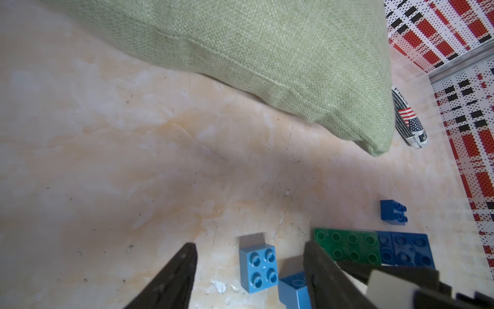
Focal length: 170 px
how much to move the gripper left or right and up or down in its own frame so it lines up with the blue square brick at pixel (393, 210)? It's 23.0 centimetres to the right and 11.4 centimetres down in the gripper's frame.
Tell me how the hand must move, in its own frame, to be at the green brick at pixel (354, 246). The TCP reaches the green brick at pixel (354, 246) after a tool-frame translation of 11.3 centimetres to the right, 8.1 centimetres down and 6.2 centimetres forward.
